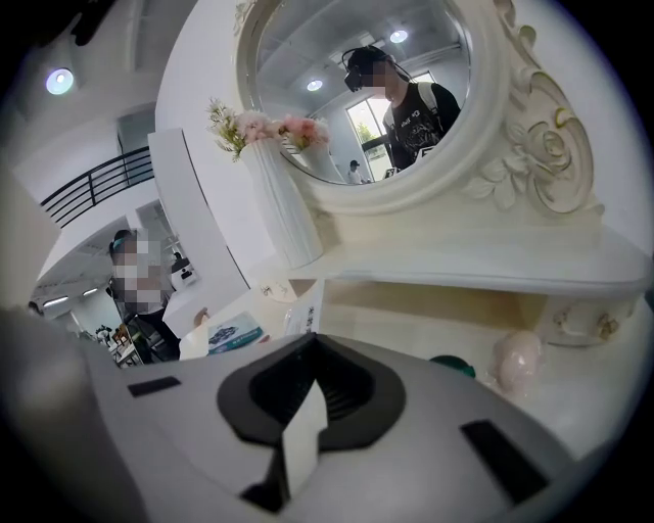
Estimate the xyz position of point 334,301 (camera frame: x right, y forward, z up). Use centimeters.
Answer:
(3.1, 30.3, -8.2)

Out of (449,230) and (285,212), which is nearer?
(449,230)

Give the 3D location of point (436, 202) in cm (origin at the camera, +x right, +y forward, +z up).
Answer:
(16.8, 18.2, 8.3)

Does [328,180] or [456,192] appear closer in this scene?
[456,192]

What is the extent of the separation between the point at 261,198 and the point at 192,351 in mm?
404

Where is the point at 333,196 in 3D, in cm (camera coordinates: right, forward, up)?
(2.7, 27.1, 11.8)

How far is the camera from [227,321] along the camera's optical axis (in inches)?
14.07

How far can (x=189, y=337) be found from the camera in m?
0.361

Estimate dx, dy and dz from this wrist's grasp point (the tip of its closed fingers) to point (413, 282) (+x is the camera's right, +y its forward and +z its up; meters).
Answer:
(0.104, 0.037, 0.031)

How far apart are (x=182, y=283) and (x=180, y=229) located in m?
1.658

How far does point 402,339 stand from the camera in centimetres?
17.2

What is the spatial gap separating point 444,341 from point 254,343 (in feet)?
0.977

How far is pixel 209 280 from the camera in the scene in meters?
0.895

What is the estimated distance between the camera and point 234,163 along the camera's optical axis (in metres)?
0.449

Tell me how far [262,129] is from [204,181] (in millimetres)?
837

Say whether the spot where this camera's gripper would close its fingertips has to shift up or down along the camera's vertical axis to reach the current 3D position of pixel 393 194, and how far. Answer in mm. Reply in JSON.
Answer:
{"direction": "up", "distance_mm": 153}

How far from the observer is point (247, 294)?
0.507 metres

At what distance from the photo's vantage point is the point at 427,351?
0.142 metres

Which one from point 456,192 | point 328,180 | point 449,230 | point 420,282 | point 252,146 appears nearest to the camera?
point 420,282

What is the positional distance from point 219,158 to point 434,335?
843mm

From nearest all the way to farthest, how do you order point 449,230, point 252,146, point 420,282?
point 420,282 → point 449,230 → point 252,146

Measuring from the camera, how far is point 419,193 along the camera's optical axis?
186mm

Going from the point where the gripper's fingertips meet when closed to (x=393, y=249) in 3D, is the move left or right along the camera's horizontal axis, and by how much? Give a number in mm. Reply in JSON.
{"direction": "right", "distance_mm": 118}

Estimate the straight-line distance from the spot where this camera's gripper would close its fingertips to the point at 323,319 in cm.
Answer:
17.0

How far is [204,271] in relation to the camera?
34.38 inches

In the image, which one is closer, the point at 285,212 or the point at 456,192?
the point at 456,192

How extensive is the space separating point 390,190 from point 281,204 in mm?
179
